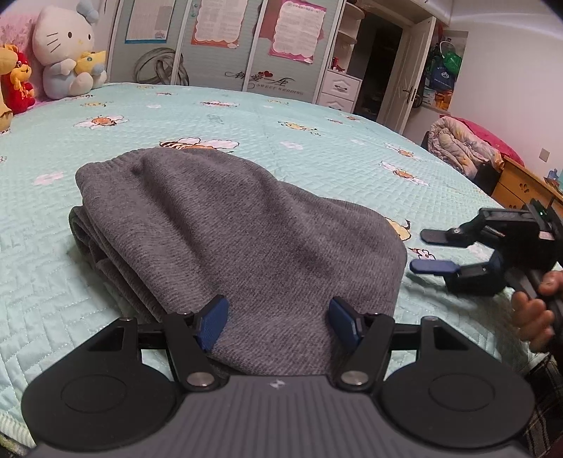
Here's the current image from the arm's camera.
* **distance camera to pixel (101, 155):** 34.3cm
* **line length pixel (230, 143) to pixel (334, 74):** 220.6cm
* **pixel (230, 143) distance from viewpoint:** 49.6cm
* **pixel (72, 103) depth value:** 66.9cm
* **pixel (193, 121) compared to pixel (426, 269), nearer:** Pixel (426, 269)
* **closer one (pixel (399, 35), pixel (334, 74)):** Pixel (334, 74)
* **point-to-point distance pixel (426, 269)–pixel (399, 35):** 436.1cm
